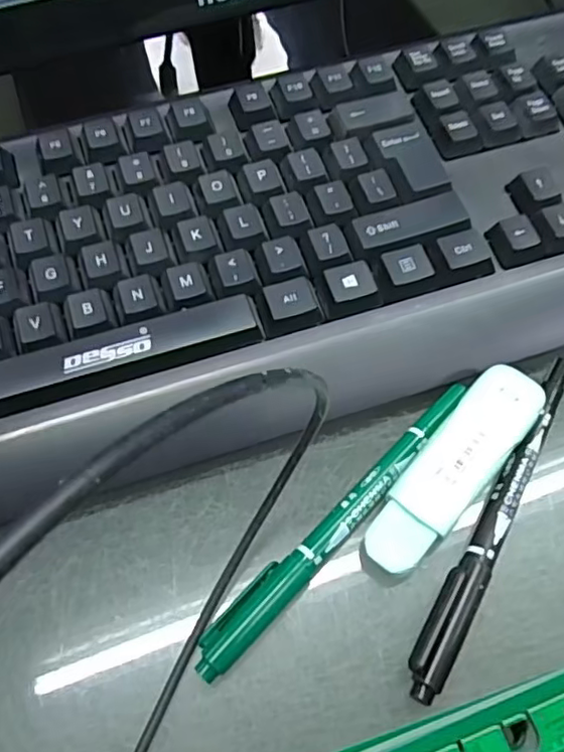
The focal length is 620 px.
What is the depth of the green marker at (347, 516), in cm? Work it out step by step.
Edge pixels: (466, 385), (196, 672)
Actual size parallel to the image plane ≈ 14.0 cm
Size in pixels = √((466 − 196)² + (672 − 385)²) = 394 px
Depth = focal length × actual size ÷ size in pixels = 620 × 14.0 ÷ 394 = 22.0 cm
